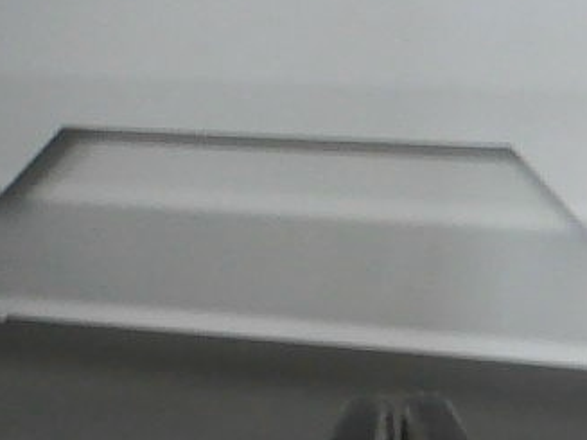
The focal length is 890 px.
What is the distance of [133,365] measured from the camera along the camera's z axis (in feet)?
3.105

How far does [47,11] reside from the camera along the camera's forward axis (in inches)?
40.64

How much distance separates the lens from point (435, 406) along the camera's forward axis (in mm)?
132

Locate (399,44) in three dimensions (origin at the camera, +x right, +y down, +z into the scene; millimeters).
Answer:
(109, -181, 911)

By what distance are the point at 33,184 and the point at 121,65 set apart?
0.624ft

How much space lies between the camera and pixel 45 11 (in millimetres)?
1033

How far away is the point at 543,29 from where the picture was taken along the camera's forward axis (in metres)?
0.863

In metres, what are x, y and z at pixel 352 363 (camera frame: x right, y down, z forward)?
(0.063, 0.153, 0.934)

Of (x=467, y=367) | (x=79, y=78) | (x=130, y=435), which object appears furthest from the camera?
(x=79, y=78)

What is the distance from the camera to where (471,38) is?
0.887 meters

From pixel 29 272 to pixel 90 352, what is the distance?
0.184 meters

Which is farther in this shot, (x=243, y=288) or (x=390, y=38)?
(x=243, y=288)

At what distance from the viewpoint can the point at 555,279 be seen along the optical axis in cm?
91.3

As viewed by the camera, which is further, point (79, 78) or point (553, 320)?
point (79, 78)

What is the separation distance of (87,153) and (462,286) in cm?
46.0

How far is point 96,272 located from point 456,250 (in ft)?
1.432

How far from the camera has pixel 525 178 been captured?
905 millimetres

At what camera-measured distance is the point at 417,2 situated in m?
0.899

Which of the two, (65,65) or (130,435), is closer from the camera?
(130,435)

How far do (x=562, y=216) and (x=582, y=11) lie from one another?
0.678ft

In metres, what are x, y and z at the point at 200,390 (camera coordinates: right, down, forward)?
(-0.089, 0.165, 0.866)

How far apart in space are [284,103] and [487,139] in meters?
0.222

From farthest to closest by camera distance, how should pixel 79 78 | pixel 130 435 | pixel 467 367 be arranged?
pixel 79 78
pixel 467 367
pixel 130 435
